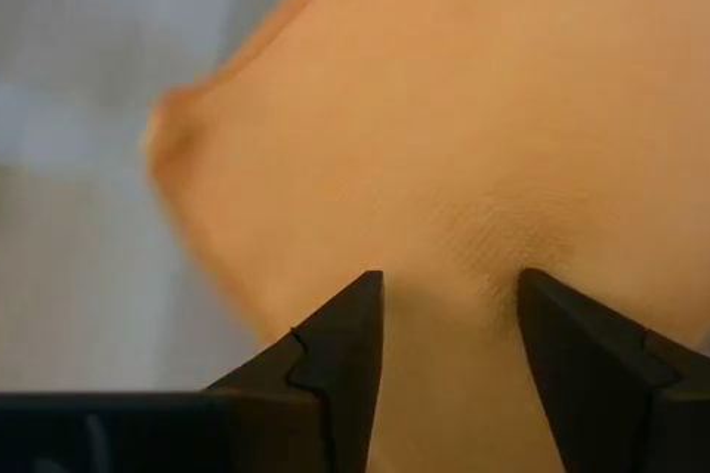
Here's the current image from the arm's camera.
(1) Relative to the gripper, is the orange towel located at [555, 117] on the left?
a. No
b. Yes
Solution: a
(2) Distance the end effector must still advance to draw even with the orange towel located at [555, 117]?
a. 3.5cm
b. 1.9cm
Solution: b
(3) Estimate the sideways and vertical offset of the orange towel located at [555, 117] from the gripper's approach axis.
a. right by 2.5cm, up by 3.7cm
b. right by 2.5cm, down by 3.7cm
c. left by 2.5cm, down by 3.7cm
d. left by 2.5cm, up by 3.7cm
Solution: a
